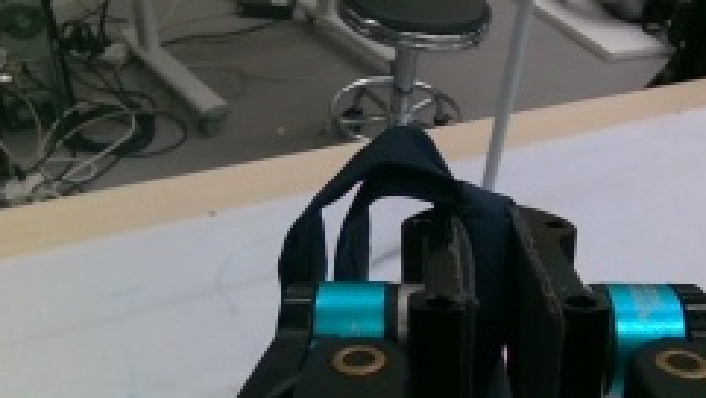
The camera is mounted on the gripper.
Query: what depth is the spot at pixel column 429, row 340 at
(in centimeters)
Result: Around 8.0 centimeters.
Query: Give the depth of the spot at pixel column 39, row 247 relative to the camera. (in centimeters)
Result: Estimated at 39.2 centimeters.
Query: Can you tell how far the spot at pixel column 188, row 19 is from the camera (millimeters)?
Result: Depth: 2216 millimeters.
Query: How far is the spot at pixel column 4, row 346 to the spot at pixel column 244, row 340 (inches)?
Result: About 4.3 inches.
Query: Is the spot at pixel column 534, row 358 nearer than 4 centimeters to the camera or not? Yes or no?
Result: no
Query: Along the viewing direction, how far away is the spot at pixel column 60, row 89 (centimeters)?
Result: It's roughly 159.4 centimeters from the lens.
